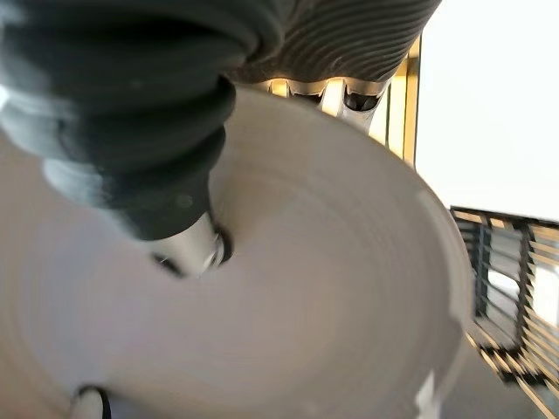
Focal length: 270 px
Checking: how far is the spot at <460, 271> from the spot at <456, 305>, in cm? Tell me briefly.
The 3D distance between the spot at <460, 271> and the spot at <456, 305> comes to 2.6 centimeters.
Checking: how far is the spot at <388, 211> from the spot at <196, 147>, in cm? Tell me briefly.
The 3D distance between the spot at <388, 211> and the spot at <196, 147> comes to 8.9 centimeters.
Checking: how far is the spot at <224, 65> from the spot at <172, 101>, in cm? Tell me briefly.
The 3D distance between the spot at <224, 65> and the spot at <172, 101> comes to 1.5 centimeters.
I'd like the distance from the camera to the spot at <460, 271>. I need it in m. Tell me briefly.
From the viewpoint of this photo, the spot at <460, 271> is 0.126 meters away.
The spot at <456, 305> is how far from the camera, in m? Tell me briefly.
The camera is separated from the spot at <456, 305> by 0.141 meters.
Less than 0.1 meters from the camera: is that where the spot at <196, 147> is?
yes
